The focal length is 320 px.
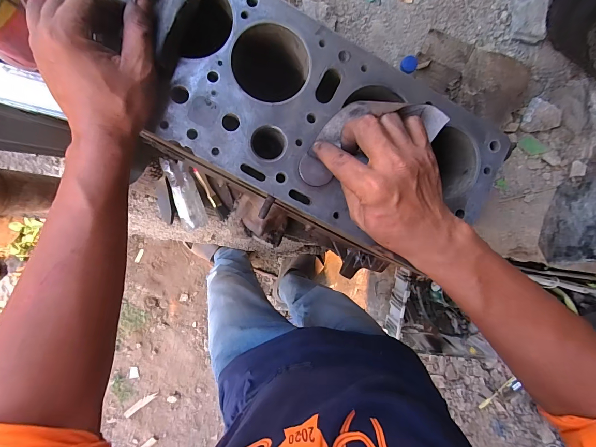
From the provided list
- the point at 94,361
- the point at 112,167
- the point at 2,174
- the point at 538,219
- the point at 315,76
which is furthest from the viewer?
the point at 538,219

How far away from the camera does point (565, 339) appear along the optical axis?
26.4 cm

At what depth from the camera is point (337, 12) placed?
2.709ft

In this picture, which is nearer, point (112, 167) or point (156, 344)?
point (112, 167)

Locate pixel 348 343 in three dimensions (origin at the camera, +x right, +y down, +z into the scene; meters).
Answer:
(0.078, 0.185, 0.488)

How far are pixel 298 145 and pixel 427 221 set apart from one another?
14.7cm

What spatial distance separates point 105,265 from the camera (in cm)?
25.5

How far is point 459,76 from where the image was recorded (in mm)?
806

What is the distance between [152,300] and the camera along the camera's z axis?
1.324 meters

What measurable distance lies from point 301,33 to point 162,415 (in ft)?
5.515

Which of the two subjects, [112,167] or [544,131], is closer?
[112,167]

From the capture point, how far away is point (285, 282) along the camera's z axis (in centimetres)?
121.1

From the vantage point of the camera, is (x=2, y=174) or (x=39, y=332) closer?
(x=39, y=332)

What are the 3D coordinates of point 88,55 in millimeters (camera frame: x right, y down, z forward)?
(-162, -131, 245)

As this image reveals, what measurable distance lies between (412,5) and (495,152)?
0.665m

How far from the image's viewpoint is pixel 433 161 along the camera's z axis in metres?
0.282

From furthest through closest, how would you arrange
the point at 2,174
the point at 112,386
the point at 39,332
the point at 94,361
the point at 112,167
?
1. the point at 112,386
2. the point at 2,174
3. the point at 112,167
4. the point at 94,361
5. the point at 39,332

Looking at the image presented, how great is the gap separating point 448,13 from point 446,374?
1.600m

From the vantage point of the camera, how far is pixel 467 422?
1.688 m

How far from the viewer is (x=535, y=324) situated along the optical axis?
0.893ft

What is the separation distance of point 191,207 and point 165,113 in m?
0.506

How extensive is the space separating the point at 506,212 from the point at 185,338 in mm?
1310

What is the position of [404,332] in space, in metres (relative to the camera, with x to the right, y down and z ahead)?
(0.506, 0.516, 1.498)
